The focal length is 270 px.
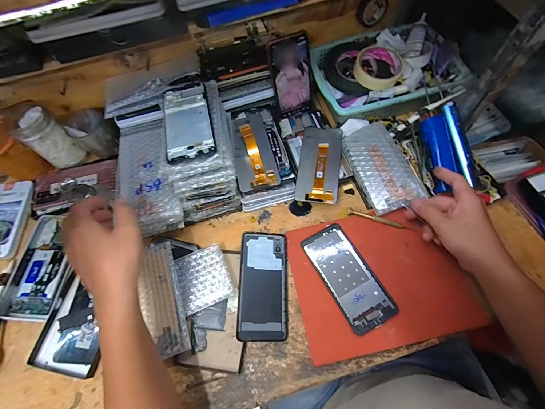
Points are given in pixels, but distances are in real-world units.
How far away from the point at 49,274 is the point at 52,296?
0.123 ft

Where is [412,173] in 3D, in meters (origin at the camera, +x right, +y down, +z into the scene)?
(0.239, -0.053, 0.456)

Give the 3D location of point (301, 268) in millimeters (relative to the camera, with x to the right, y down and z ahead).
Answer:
(46, 103, 430)

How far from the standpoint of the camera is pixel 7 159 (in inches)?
20.31

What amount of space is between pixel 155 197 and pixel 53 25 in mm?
249

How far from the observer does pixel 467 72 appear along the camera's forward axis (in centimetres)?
48.8

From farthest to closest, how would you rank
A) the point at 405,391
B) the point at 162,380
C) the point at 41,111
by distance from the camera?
the point at 41,111 > the point at 405,391 > the point at 162,380

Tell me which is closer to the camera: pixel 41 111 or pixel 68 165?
pixel 41 111

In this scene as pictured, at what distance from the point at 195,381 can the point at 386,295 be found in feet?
0.99

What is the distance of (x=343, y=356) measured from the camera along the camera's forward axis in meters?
0.37

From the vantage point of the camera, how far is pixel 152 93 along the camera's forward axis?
1.476 feet

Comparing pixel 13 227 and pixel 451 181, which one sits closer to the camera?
pixel 451 181

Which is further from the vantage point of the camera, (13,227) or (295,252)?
(13,227)

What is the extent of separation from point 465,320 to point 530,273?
0.425ft

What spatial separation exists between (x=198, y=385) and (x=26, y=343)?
0.29 meters

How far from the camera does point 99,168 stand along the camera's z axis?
1.744ft

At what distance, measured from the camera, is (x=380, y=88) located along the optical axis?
0.50m

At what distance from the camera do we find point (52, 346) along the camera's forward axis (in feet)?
1.34

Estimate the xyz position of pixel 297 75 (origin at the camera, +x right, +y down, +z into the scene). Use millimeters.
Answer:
(46, -238, 488)

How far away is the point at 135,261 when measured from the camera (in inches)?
12.51

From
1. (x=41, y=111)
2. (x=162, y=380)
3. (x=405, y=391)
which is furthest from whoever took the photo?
(x=41, y=111)

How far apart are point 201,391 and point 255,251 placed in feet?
0.69

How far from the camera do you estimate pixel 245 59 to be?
456 millimetres
